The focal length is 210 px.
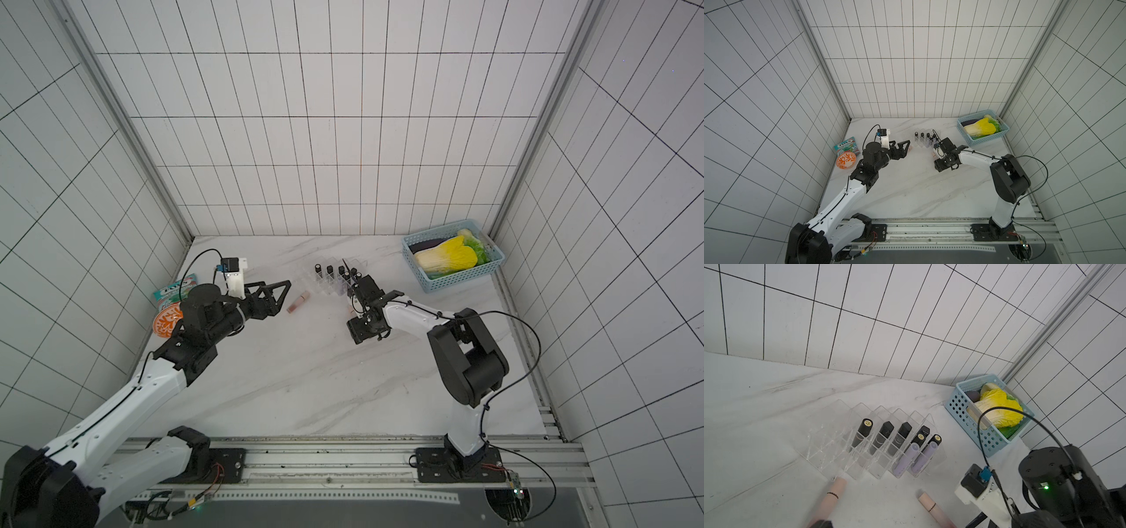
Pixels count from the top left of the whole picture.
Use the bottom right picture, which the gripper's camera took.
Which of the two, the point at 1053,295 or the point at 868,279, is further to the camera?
the point at 1053,295

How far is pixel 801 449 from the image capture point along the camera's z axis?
1.126 ft

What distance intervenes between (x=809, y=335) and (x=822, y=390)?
11.0 centimetres

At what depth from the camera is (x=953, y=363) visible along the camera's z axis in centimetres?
69.8

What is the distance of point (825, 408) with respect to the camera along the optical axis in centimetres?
42.4

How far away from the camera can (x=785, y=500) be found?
285mm

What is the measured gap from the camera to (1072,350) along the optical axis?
0.682 meters

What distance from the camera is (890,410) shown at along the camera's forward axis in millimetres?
512

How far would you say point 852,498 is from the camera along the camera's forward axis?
328 mm

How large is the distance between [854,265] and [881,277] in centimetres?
5.6

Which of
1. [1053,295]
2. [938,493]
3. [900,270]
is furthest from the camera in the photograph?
[1053,295]

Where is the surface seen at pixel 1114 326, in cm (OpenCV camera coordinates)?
(57.7, -18.8, 59.9)

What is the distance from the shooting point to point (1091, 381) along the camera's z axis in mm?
629

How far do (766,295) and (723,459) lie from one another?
0.261 meters

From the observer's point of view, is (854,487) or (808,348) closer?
(854,487)

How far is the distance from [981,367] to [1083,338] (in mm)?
319

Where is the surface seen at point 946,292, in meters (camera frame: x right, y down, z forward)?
(0.078, -0.234, 0.518)
